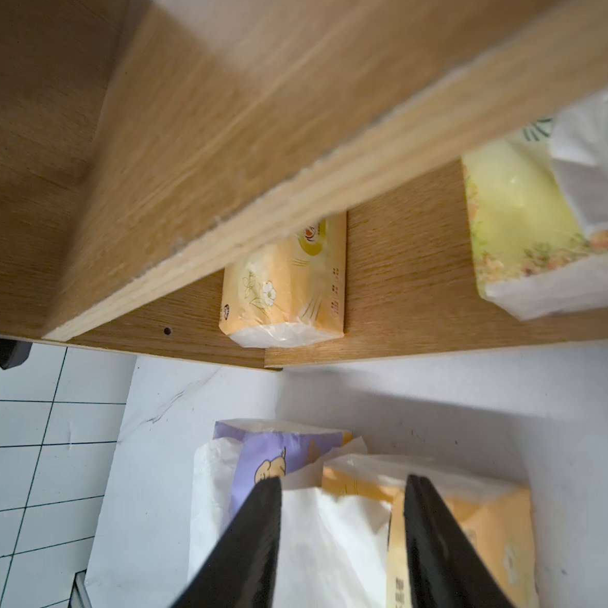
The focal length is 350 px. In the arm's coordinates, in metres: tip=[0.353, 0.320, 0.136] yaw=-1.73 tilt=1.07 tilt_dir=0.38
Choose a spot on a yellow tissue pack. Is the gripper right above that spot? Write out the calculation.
Yellow tissue pack: pixel (285, 284)
Where the gripper would land: (485, 479)
Gap right in the image ~ -0.092 m
Gap up in the image ~ 0.102 m
Image right, in the arm's axes = (cos(yaw), sin(yaw)) = (cos(-1.73), sin(-1.73)) = (-0.159, -0.987)
Image up, in the arm's axes = (-sin(yaw), cos(yaw)) = (0.987, -0.159)
Move = gap right * image right + gap up * image up = -0.092 * (-0.159, -0.987) + 0.102 * (0.987, -0.159) = (0.115, 0.075) m
Target = tip + move = (0.353, 0.320) + (0.115, 0.075) = (0.468, 0.395) m
Distance to move = sqrt(0.115**2 + 0.075**2) = 0.137 m
Lined up (within 0.02 m)? 0.137 >= 0.02, so no
